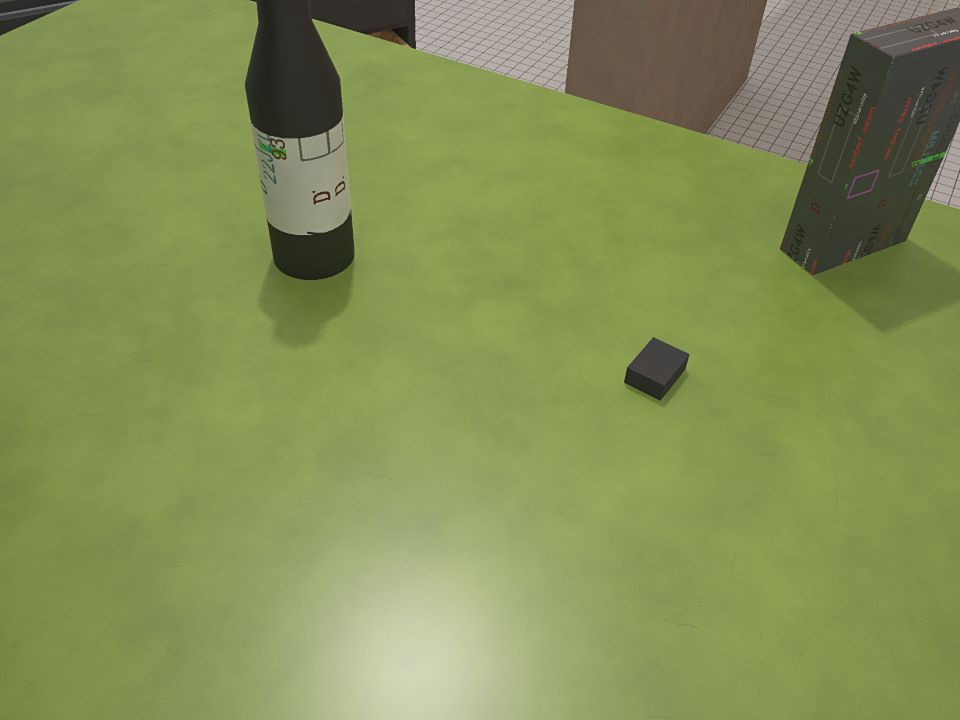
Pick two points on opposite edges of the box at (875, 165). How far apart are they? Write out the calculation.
Physical size ~ 17.7 cm
Opposite edges: (843, 263), (926, 15)
Size in the image = sqrt((926 - 843)**2 + (263 - 15)**2) = 262 px
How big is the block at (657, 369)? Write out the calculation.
Physical size ~ 3.0 cm
Opposite edges: (635, 358), (677, 379)
Size in the image = sqrt((677 - 635)**2 + (379 - 358)**2) = 47 px
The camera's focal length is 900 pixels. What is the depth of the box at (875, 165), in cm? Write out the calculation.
Depth = focal length * physical size / size in the image = 900 * 17.7 / 262 = 60.8 cm
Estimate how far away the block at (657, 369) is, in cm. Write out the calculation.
Depth = focal length * physical size / size in the image = 900 * 3.0 / 47 = 57.4 cm
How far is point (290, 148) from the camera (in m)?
0.570
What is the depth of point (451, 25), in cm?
236.6
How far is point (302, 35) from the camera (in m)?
0.537
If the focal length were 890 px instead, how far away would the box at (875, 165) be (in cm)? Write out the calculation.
Depth = focal length * physical size / size in the image = 890 * 17.7 / 262 = 60.1 cm
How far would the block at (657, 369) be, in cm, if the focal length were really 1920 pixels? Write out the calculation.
Depth = focal length * physical size / size in the image = 1920 * 3.0 / 47 = 122.6 cm
